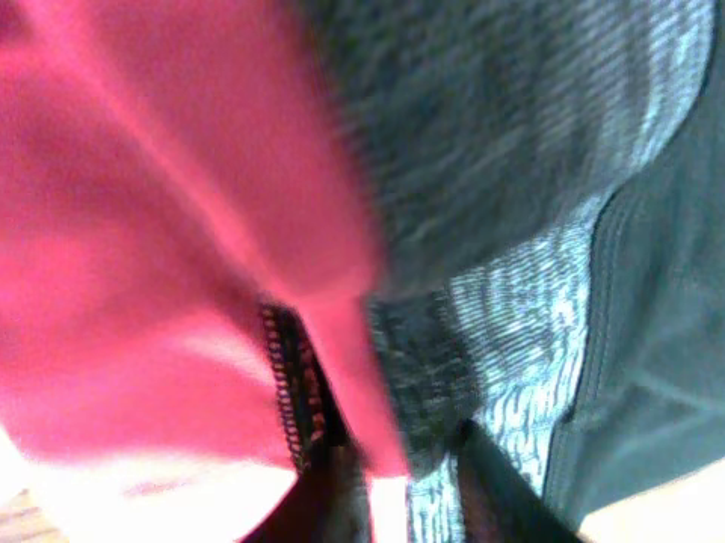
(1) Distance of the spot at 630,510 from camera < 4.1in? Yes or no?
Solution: No.
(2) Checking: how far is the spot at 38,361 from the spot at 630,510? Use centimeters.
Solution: About 20cm.
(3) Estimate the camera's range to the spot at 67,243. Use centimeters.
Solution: About 8cm.
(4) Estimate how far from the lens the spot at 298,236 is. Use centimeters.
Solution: About 9cm.
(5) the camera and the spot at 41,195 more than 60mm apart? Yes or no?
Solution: Yes.
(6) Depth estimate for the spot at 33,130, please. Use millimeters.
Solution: About 77mm.
